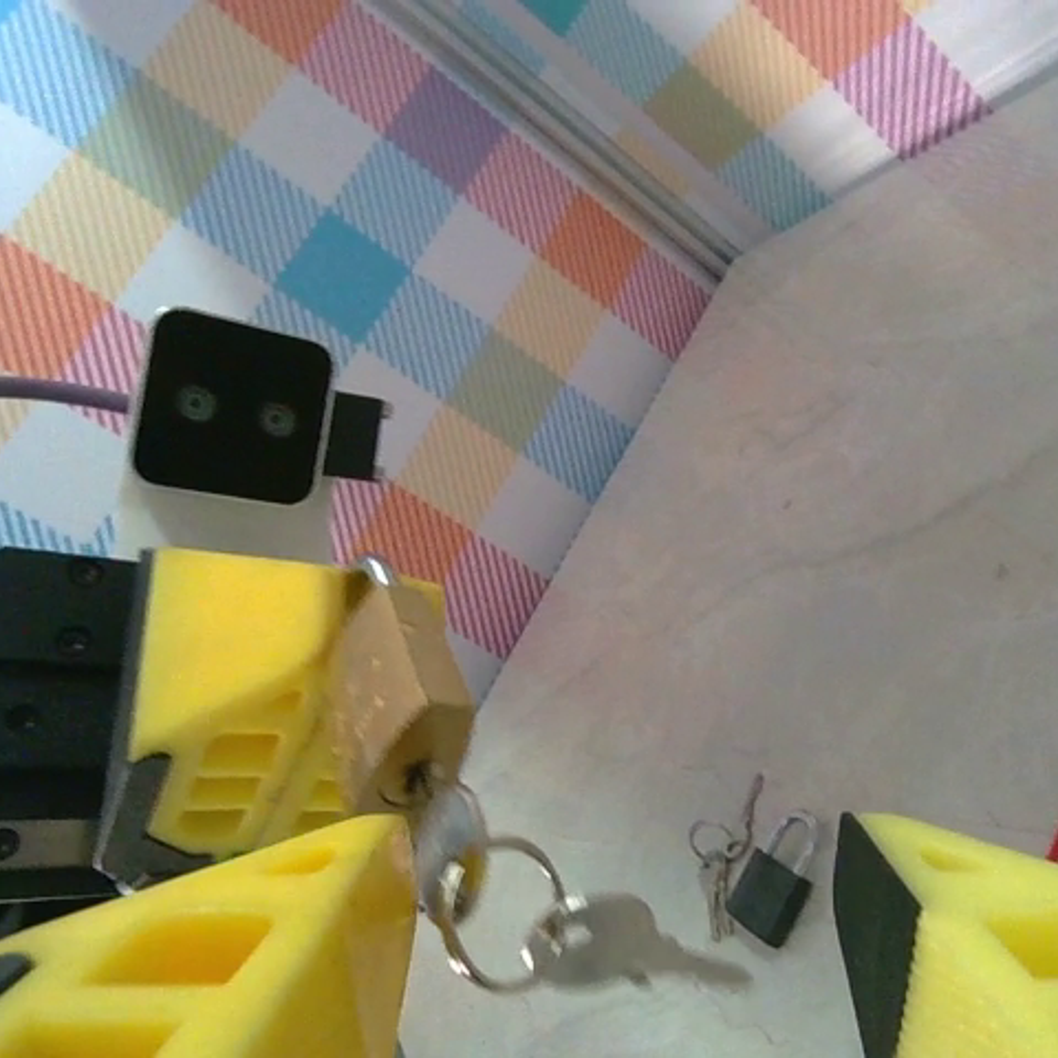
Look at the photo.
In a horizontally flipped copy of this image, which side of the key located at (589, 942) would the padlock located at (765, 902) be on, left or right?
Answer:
Left.
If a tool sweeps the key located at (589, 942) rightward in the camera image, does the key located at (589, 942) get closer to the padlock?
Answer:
Yes.
